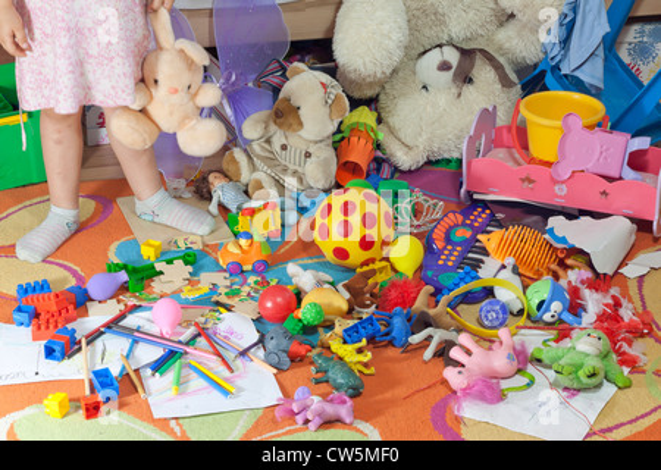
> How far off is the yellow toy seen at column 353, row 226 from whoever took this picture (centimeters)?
215.1 centimeters.
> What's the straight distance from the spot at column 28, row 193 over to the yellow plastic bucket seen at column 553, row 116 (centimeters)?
107.7 centimeters.
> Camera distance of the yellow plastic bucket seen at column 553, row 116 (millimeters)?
2438 millimeters.
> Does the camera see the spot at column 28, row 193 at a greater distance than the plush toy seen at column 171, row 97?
Yes.
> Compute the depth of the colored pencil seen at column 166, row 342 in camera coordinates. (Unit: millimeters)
1992 millimeters.
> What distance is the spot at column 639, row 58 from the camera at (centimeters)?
273.7 centimeters.
